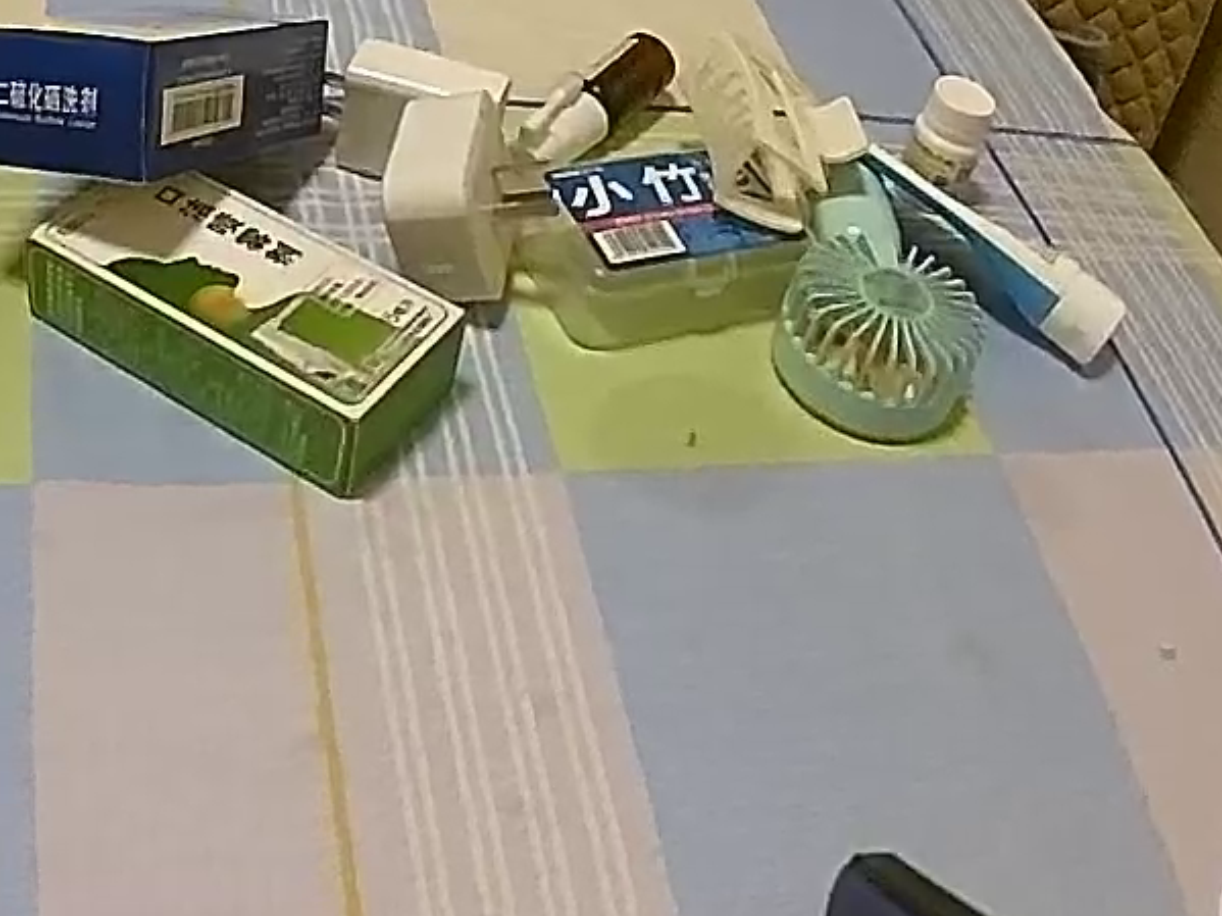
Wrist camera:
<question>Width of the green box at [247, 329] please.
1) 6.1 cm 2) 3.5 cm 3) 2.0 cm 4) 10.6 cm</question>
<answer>1</answer>
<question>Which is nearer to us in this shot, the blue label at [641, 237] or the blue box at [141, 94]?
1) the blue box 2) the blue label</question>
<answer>1</answer>
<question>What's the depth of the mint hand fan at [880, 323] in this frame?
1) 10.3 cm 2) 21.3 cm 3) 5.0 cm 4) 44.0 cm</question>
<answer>4</answer>
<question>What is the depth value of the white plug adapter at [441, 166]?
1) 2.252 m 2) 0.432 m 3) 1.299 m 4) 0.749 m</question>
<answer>2</answer>
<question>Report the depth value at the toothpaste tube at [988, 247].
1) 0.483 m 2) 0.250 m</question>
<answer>1</answer>
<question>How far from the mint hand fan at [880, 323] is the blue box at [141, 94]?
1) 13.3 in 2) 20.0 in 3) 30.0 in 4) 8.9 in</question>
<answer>4</answer>
